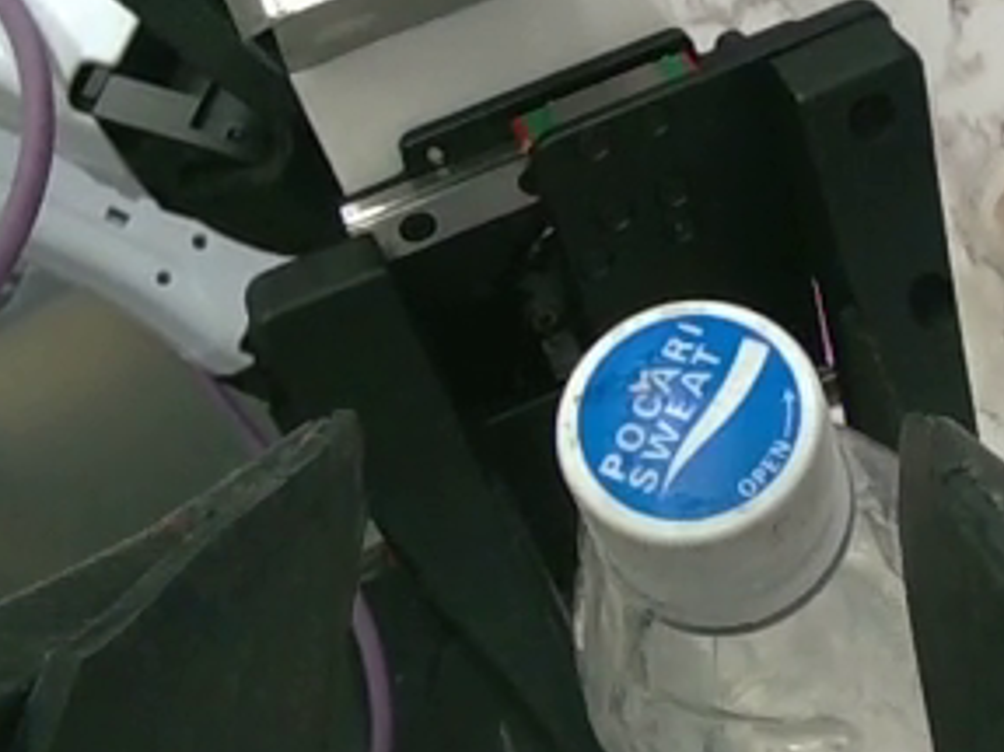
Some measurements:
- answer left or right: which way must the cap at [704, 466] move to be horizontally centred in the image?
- Left.
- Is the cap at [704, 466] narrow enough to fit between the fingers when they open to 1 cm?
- No.
